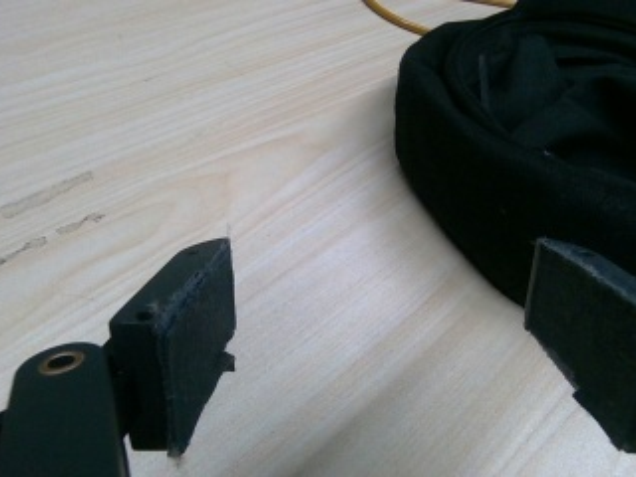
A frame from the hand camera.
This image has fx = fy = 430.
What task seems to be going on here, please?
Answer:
The gripper may be about to pick up the black fabric item, though the photo alone doesn't make that certain.
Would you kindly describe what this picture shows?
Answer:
A close-up view from a gripper shows its two dark jaws open above a pale wood-grain surface, with a bundle of black cloth at the upper right and a bit of yellowish cord behind it.
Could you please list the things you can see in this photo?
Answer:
There is a dark fabric item, a light wood-grain surface, part of a yellowish cord, and two dark gripper fingers.
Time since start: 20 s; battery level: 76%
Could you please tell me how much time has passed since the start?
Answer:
20 seconds.
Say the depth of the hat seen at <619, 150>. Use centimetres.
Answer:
Roughly 19.4cm from the viewpoint.
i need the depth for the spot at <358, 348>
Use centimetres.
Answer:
It's about 16.4cm away.
